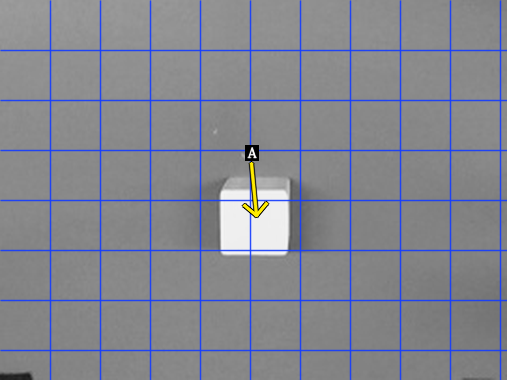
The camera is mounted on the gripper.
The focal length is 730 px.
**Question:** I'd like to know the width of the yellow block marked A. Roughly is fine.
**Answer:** 5 cm

